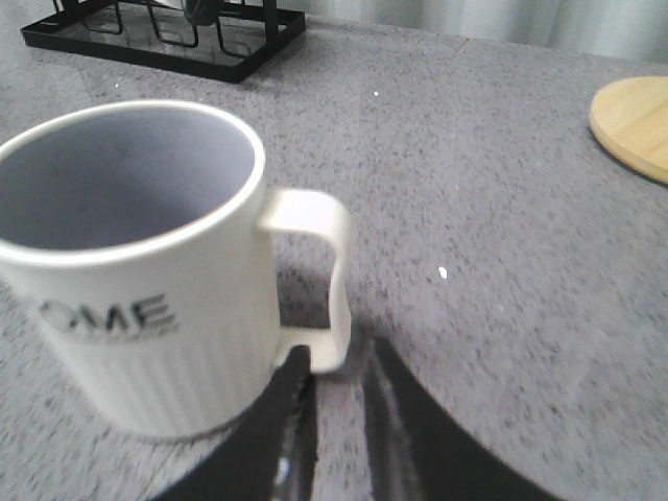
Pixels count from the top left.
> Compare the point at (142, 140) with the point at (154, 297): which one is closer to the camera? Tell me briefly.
The point at (154, 297) is the nearer one.
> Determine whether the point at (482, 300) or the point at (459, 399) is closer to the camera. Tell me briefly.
The point at (459, 399) is nearer the lens.
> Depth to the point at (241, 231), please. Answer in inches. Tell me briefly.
Roughly 4.9 in.
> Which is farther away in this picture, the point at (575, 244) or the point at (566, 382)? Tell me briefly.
I'd go with the point at (575, 244).
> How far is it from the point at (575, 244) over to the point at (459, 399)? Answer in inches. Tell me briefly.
Roughly 4.4 in in a straight line.
